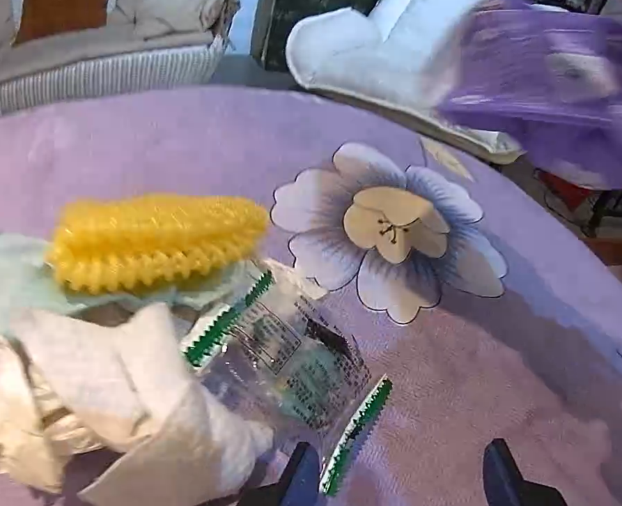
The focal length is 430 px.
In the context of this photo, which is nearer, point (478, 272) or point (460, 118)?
point (460, 118)

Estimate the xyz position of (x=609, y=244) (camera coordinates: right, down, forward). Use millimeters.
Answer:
(1150, -83, 1384)

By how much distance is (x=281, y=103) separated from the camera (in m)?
0.324

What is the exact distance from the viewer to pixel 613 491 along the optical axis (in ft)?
0.433

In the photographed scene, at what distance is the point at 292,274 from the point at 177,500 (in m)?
0.122

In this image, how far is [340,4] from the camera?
1811 mm

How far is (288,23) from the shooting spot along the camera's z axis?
1.859 metres

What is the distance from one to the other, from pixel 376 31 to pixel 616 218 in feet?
4.071

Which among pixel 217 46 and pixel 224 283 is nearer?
pixel 224 283

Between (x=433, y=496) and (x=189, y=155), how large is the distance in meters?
0.234

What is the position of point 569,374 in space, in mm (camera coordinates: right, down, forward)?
(133, 59, 185)

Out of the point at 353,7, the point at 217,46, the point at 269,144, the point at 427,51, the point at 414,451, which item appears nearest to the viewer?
the point at 414,451

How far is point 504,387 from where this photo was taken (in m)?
0.177

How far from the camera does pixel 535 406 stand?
16.9cm

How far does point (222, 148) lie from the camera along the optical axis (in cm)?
27.2

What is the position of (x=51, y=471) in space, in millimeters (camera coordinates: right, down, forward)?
(-79, 55, 95)

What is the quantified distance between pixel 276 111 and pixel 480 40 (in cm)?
19.3

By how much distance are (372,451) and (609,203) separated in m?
1.571

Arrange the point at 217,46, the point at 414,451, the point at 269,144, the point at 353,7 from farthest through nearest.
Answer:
the point at 353,7 → the point at 217,46 → the point at 269,144 → the point at 414,451

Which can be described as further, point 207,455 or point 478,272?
point 478,272

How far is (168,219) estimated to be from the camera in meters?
0.150

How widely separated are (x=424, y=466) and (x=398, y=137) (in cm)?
24.6

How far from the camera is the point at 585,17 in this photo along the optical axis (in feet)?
0.387
